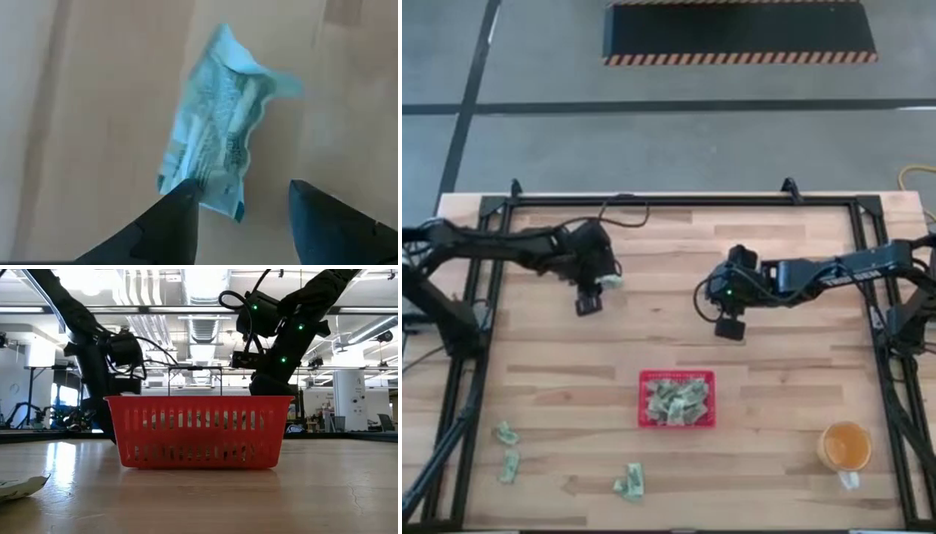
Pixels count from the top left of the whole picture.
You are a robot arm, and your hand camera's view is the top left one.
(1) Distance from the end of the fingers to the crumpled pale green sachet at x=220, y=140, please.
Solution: 0.020 metres
